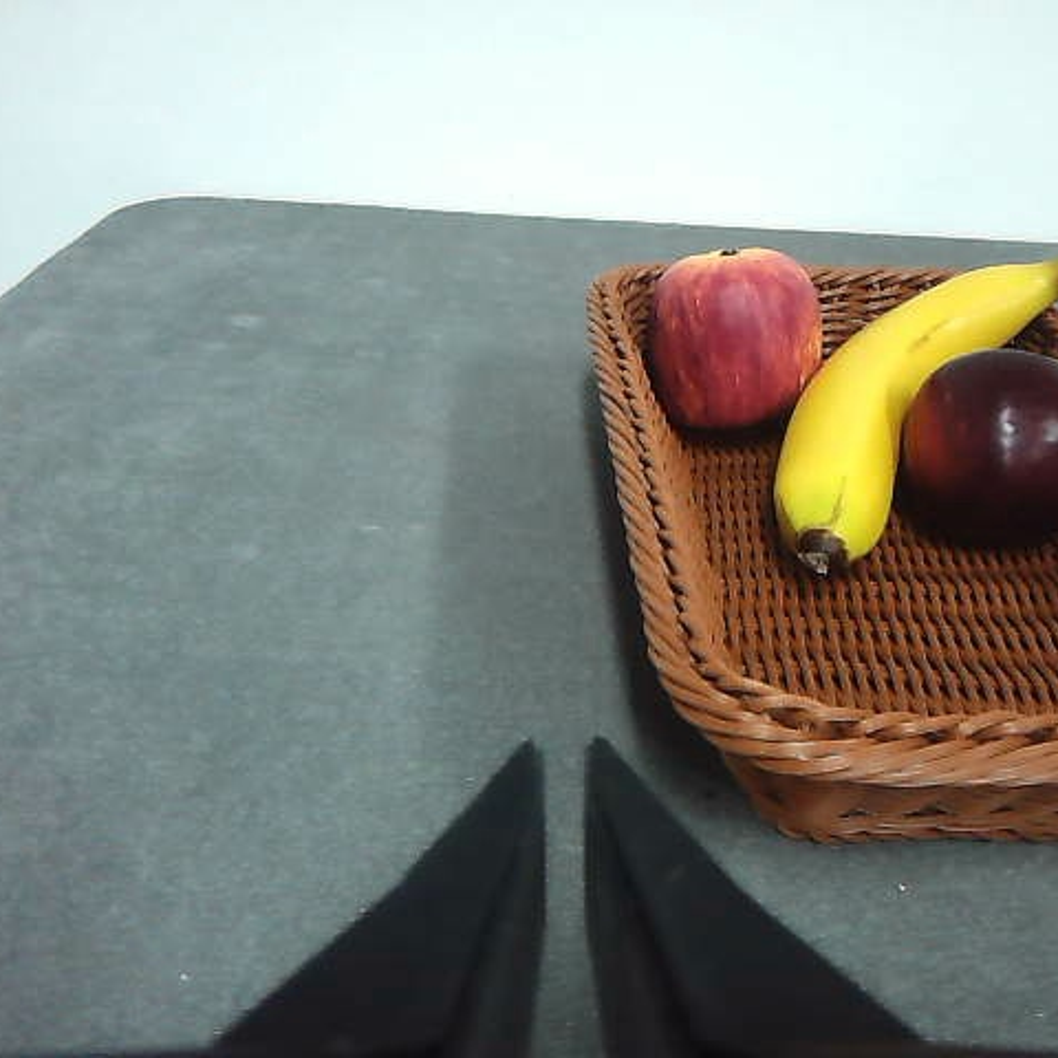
If you covered the half of the photo that doesn't show the banana seen at column 880, row 397, which half would stay visible, right or left? Answer in JSON.
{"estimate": "right"}
If the arm carries something sideways from the red apple seen at column 737, row 333 to the dark purple-maroon fruit seen at column 1006, row 441, which direction does it move across the picture, right or left? Answer in JSON.
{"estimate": "right"}
A horizontal scan of the image sees the red apple seen at column 737, row 333 before the dark purple-maroon fruit seen at column 1006, row 441. At which edge, left or right, does the scan finish? Answer in JSON.
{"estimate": "right"}
